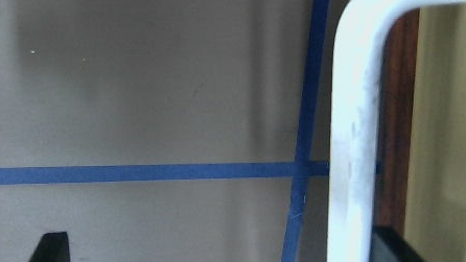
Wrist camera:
Quick one: fingertip distance to the white handle at pixel (358, 139)?
Answer:
2.3 inches
